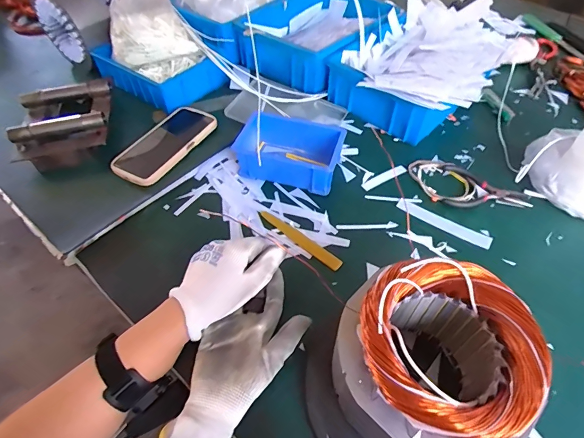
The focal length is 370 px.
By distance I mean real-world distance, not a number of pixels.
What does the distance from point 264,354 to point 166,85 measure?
0.47m

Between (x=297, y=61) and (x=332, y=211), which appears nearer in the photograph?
(x=332, y=211)

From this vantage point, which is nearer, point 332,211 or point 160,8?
point 332,211

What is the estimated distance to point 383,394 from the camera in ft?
0.82

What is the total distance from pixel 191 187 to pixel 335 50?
333 millimetres

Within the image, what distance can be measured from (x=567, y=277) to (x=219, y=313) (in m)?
0.42

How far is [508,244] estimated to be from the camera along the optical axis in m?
0.48

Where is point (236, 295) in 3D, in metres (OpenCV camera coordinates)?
(-0.057, 0.079, 0.389)

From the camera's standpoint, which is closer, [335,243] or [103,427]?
[103,427]

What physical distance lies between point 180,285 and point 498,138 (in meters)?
0.55

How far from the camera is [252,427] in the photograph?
1.149 ft

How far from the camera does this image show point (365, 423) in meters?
0.32

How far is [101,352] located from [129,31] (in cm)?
51.6

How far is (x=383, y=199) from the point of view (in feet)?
1.74

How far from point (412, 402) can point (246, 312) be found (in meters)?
0.21

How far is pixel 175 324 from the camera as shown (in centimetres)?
38.0

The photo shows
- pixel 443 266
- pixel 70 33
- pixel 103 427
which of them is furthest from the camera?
pixel 70 33

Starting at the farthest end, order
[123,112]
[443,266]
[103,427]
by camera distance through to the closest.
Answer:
[123,112] > [103,427] > [443,266]

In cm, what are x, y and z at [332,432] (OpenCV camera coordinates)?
(3.7, 19.4, 34.0)

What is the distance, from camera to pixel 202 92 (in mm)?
666

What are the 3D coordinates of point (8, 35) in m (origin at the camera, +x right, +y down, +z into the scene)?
(-0.673, -0.434, 0.898)

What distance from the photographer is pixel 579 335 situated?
41.1cm

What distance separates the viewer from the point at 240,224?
0.50 meters
